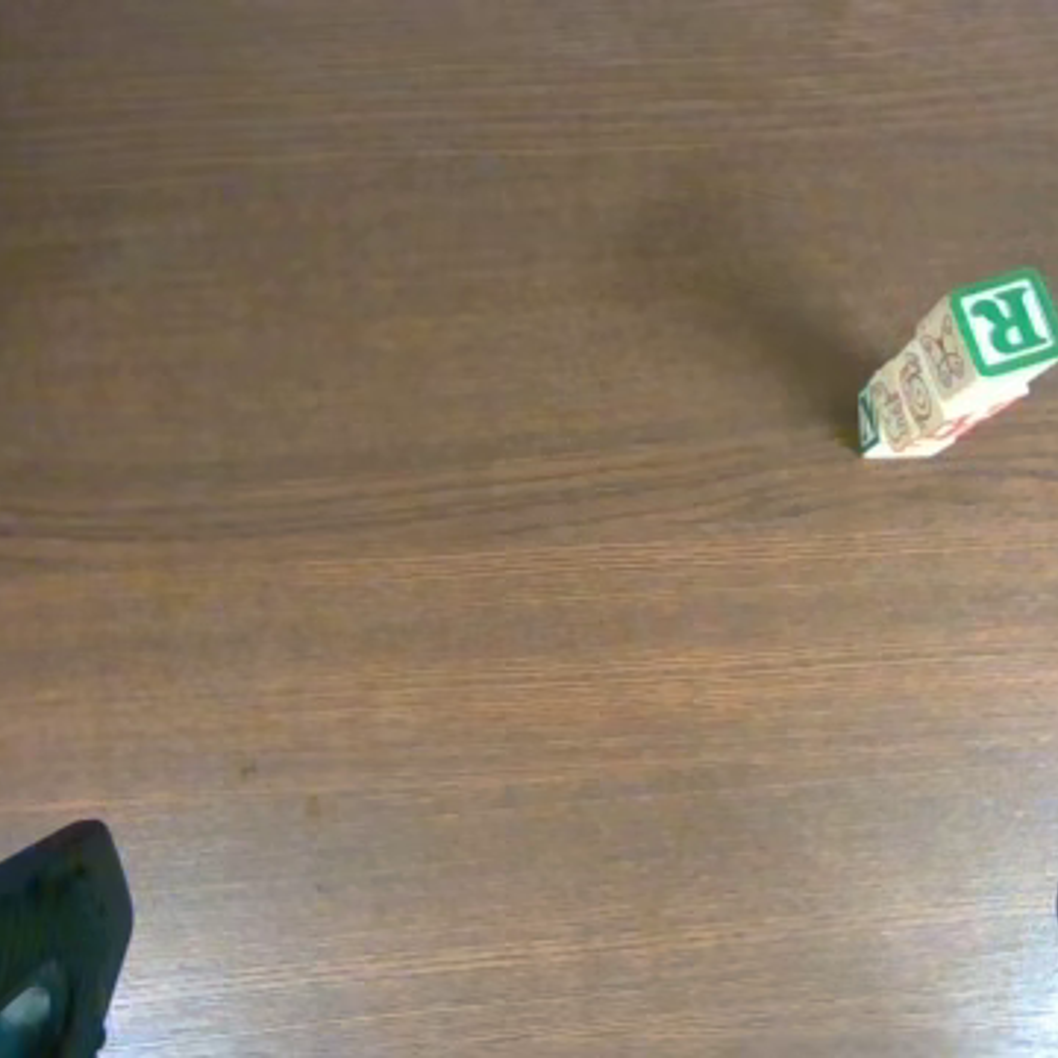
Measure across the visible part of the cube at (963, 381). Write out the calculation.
True span ≈ 3.7 cm
Edge pixels: (924, 322), (987, 417)
Span in pixels = sqrt((987 - 924)^2 + (417 - 322)^2) = 114 px
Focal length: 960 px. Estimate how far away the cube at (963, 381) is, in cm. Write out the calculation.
Depth = focal length * true span / span in pixels = 960 * 3.7 / 114 = 31.2 cm
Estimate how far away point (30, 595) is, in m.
0.40
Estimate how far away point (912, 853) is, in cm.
38.1
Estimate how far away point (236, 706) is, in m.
0.39
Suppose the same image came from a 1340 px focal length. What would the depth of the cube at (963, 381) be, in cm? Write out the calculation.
Depth = focal length * true span / span in pixels = 1340 * 3.7 / 114 = 43.5 cm
